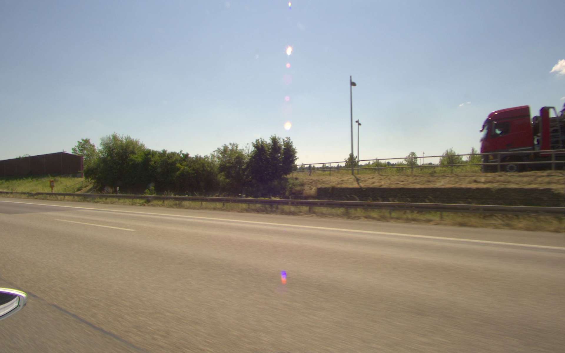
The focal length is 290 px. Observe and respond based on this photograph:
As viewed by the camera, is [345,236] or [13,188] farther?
[13,188]

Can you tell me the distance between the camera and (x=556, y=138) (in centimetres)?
1508

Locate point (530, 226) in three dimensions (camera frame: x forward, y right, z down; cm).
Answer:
(970, 831, 145)

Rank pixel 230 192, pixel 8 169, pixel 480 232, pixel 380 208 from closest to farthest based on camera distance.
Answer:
pixel 480 232 → pixel 380 208 → pixel 230 192 → pixel 8 169

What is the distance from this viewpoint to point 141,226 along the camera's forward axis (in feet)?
34.9

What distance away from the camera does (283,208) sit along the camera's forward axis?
15229 millimetres

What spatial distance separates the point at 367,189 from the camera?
16111 mm

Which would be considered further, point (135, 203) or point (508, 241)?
point (135, 203)

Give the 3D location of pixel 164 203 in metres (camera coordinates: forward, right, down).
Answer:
(20.68, -8.51, 1.50)

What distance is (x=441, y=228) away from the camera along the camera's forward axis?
34.4ft

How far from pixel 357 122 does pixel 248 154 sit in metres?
15.3

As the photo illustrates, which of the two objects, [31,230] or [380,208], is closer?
[31,230]

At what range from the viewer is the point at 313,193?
17.8 m

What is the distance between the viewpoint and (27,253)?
6434 mm

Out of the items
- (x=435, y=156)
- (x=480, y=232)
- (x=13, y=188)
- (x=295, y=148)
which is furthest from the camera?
(x=13, y=188)

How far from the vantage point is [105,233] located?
9.09 metres

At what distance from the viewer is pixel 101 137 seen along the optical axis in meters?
31.2

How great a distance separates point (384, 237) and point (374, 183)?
27.8ft

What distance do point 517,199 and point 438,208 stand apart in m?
4.20

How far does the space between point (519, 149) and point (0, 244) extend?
21811 millimetres

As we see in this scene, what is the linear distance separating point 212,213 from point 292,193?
217 inches

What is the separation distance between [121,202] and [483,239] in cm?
2378

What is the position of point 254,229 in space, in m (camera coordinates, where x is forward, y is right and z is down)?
(9.95, -0.97, 1.59)
